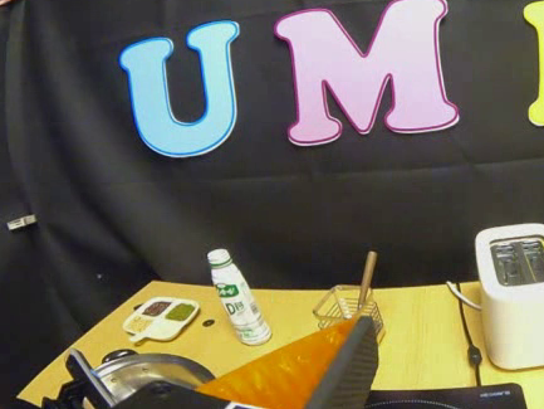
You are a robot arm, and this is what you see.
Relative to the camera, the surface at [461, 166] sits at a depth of 78.6 cm.
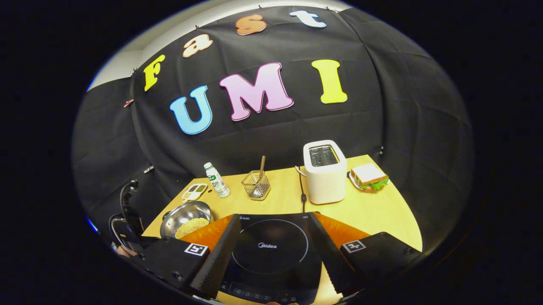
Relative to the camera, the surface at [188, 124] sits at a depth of 78.5 cm.
